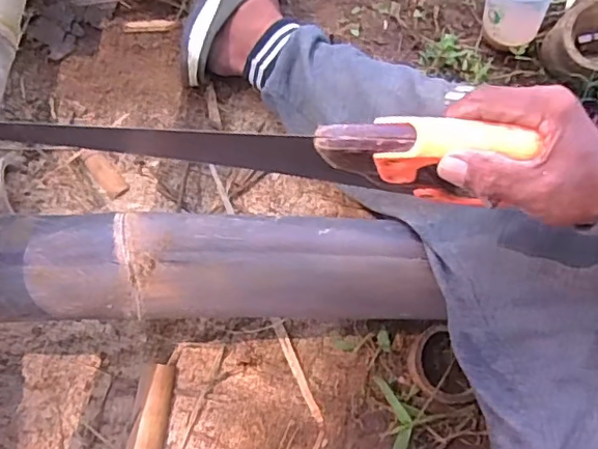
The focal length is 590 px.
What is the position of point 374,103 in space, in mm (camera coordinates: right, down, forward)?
(76, -122, 591)

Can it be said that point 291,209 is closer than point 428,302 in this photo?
No

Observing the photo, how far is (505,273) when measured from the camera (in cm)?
46.4

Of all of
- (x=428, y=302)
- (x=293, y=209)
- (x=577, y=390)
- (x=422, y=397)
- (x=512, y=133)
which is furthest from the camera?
(x=293, y=209)

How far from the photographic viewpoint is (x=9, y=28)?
497 mm

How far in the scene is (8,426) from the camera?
616 mm

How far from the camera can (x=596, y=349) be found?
1.375 ft

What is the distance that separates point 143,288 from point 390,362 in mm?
277

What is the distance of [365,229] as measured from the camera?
1.826 ft

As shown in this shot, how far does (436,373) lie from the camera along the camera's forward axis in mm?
608

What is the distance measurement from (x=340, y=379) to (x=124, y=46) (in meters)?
0.514

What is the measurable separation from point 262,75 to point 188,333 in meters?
0.314

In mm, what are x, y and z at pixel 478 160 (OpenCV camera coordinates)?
(106, -38, 347)

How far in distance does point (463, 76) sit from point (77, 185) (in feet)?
1.649

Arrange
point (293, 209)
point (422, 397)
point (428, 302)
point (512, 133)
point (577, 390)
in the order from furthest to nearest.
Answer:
point (293, 209) → point (422, 397) → point (428, 302) → point (577, 390) → point (512, 133)

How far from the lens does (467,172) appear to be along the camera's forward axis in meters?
0.349

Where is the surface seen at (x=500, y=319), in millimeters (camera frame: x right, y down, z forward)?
(156, 74, 454)

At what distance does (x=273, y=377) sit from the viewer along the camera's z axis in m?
0.631

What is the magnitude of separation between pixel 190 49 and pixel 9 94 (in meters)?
0.257

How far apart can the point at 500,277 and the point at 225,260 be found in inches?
9.14

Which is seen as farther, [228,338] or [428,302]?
[228,338]

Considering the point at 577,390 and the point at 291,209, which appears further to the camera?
the point at 291,209

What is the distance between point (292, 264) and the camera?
534mm
